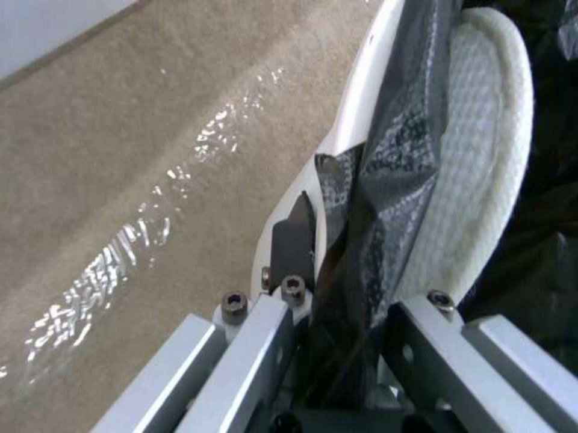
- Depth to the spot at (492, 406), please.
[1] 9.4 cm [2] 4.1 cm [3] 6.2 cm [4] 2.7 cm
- 3
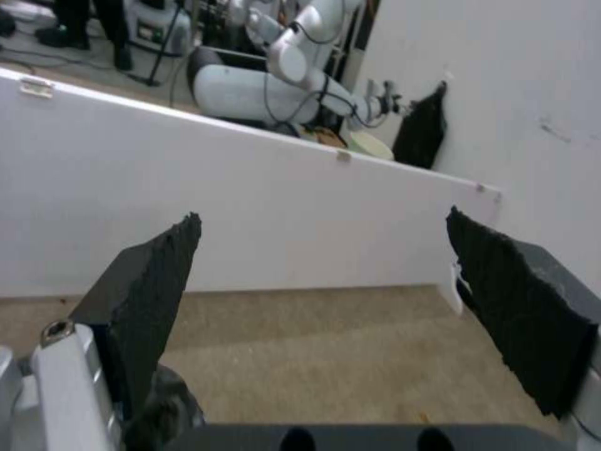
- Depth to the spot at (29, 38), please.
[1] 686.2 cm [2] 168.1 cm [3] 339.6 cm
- 2
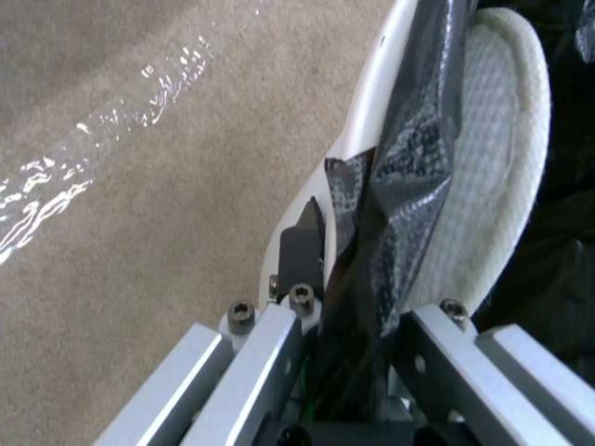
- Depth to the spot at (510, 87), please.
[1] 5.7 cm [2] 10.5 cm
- 2
